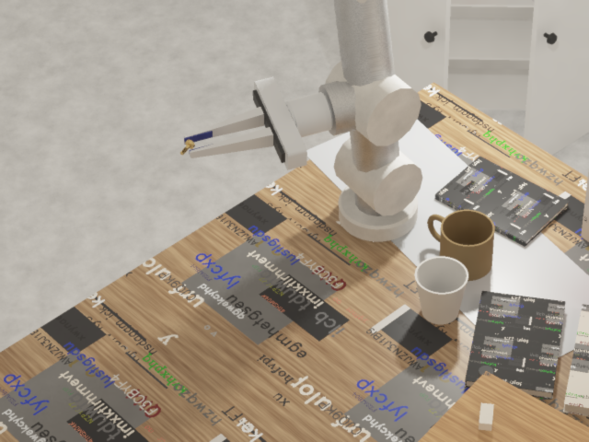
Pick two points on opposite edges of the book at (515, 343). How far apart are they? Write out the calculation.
Physical size: about 12.8 cm
Endpoints: (473, 338), (558, 350)
Size in the image = sqrt((558 - 473)^2 + (350 - 338)^2) = 86 px
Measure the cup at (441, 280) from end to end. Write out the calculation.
Physical size: about 10.3 cm
Endpoints: (441, 256), (441, 323)
Size in the image = 323 - 256 = 67 px
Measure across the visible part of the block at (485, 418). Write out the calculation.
Physical size: about 3.6 cm
Endpoints: (484, 429), (487, 403)
Size in the image = sqrt((487 - 484)^2 + (429 - 403)^2) = 26 px
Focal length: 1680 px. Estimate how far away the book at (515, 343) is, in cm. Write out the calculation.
Depth = focal length * physical size / size in the image = 1680 * 12.8 / 86 = 250.0 cm
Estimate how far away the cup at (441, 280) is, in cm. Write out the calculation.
Depth = focal length * physical size / size in the image = 1680 * 10.3 / 67 = 258.3 cm
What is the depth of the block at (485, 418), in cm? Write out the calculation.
Depth = focal length * physical size / size in the image = 1680 * 3.6 / 26 = 232.6 cm
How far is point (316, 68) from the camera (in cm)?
445.7
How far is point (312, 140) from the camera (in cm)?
424.3
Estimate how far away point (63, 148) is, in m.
4.251
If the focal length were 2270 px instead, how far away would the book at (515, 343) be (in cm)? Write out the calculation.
Depth = focal length * physical size / size in the image = 2270 * 12.8 / 86 = 337.9 cm
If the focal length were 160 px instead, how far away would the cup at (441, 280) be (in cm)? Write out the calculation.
Depth = focal length * physical size / size in the image = 160 * 10.3 / 67 = 24.6 cm
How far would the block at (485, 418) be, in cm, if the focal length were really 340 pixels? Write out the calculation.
Depth = focal length * physical size / size in the image = 340 * 3.6 / 26 = 47.1 cm
